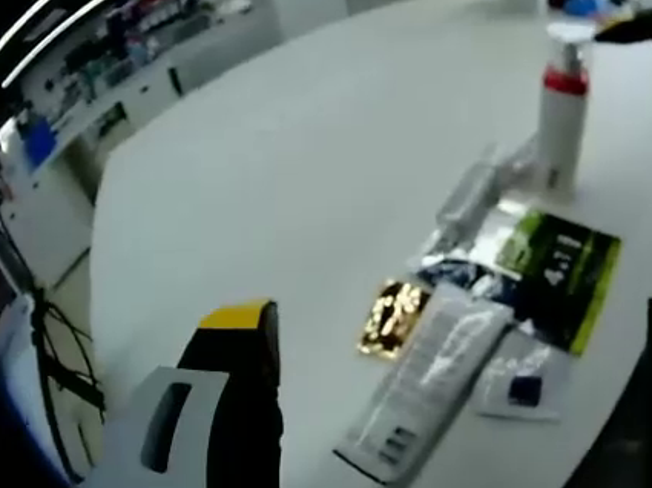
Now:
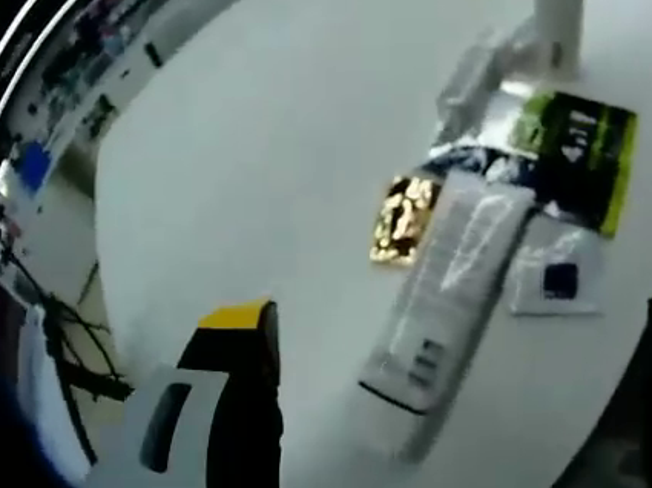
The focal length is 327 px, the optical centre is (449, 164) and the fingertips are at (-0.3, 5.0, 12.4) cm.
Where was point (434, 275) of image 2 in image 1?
[413, 374]
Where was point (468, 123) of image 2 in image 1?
[462, 237]
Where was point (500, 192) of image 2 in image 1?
[482, 309]
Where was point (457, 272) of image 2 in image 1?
[434, 374]
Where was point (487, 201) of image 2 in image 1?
[468, 318]
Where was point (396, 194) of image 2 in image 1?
[388, 295]
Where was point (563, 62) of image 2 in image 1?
[559, 182]
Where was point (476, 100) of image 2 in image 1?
[472, 216]
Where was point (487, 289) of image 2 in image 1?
[459, 390]
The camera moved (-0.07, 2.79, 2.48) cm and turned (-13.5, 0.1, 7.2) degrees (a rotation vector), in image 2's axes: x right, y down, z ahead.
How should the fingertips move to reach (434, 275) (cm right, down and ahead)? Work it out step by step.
In image 1: (413, 374)
Lens distortion: too large to triangulate
Estimated depth ≈ 17.4 cm
Right of the camera ≈ -0.8 cm
Down from the camera ≈ 6.2 cm
Offset = (right, down, depth) − fingertips = (-0.8, 6.2, 17.4) − (-0.3, 5.0, 12.4) = (-0.5, 1.2, 5.0) cm
Between the fingers? no
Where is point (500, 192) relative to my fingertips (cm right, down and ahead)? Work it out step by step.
In image 1: (482, 309)
Lens distortion: too large to triangulate
Estimated depth ≈ 21.2 cm
Right of the camera = (x − centre x) × depth / focal length = (500 − 449) × 21.2 / 327 = 3.3 cm
Down from the camera = (y − centre y) × depth / focal length = (192 − 164) × 21.2 / 327 = 1.8 cm
Offset = (right, down, depth) − fingertips = (3.3, 1.8, 21.2) − (-0.3, 5.0, 12.4) = (3.6, -3.2, 8.8) cm
Between the fingers? no
